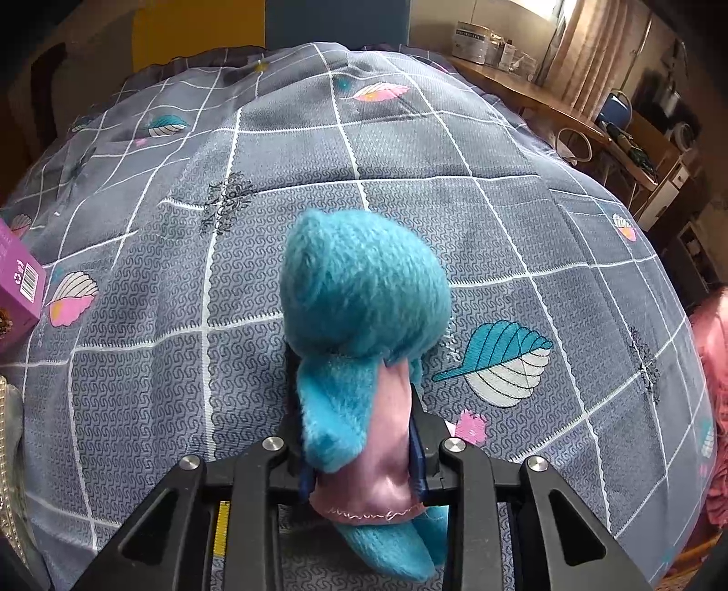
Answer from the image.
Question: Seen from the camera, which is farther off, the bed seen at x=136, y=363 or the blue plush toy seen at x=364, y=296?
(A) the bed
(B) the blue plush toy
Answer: (A) the bed

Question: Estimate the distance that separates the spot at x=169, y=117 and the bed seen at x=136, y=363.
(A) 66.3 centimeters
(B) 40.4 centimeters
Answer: (B) 40.4 centimeters

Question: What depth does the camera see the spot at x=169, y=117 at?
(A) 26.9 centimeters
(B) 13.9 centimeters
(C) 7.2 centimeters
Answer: (A) 26.9 centimeters

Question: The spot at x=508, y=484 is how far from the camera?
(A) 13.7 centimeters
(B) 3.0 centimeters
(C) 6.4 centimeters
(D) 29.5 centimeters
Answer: (C) 6.4 centimeters

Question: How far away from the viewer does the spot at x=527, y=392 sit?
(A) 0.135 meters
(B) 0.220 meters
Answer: (A) 0.135 meters

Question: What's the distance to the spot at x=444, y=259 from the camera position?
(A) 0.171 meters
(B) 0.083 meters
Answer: (A) 0.171 meters

